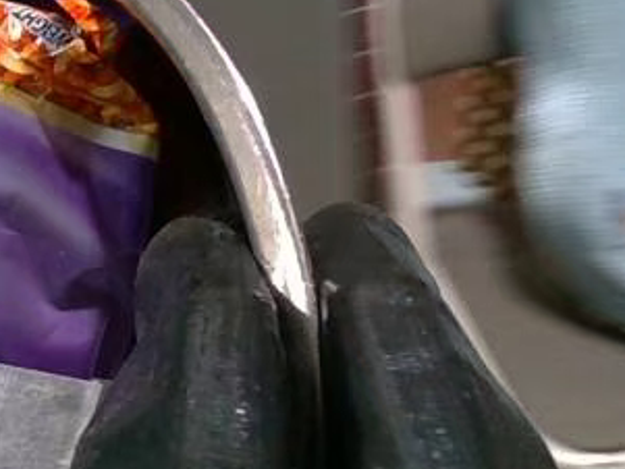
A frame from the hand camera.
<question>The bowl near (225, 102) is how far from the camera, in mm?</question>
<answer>Depth: 102 millimetres.</answer>
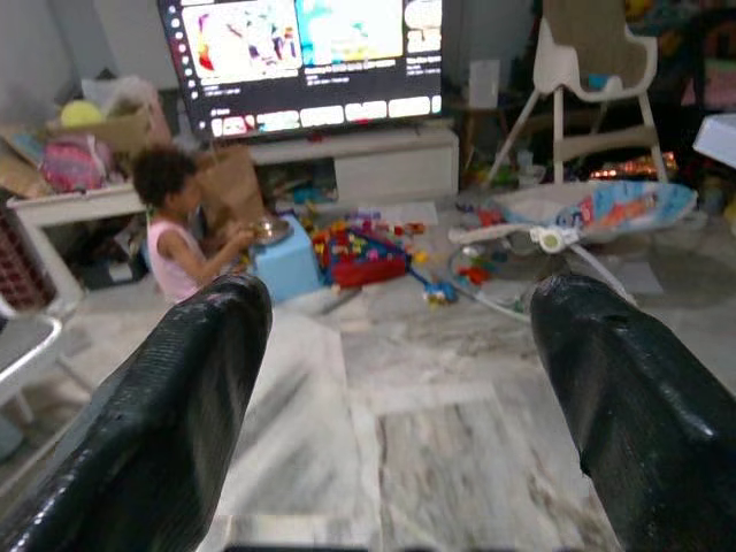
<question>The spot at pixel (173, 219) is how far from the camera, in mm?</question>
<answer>Depth: 1439 millimetres.</answer>
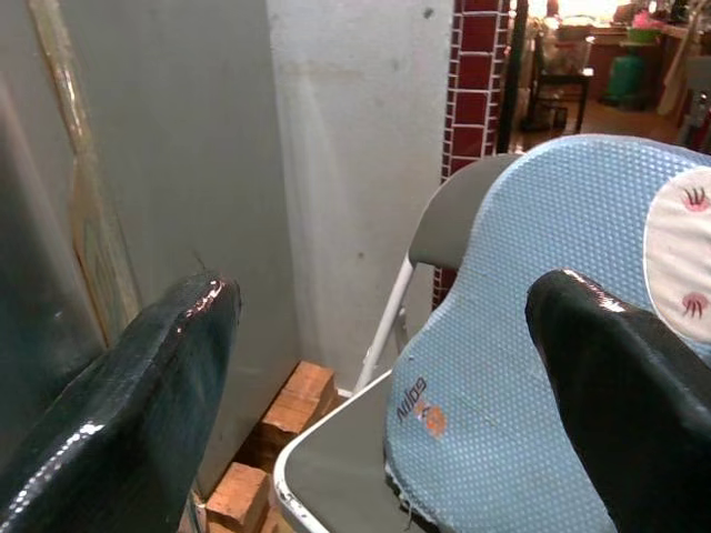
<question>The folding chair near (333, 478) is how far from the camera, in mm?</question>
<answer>Depth: 562 millimetres.</answer>
